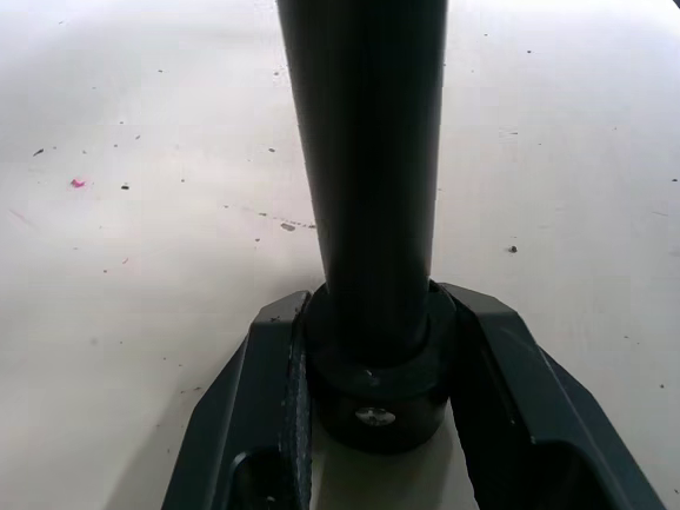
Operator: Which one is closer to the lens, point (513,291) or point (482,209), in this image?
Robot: Point (513,291).
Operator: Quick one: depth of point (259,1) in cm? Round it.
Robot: 26 centimetres.
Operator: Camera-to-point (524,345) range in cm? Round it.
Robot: 7 centimetres.
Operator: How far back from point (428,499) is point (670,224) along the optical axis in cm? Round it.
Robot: 5 centimetres.
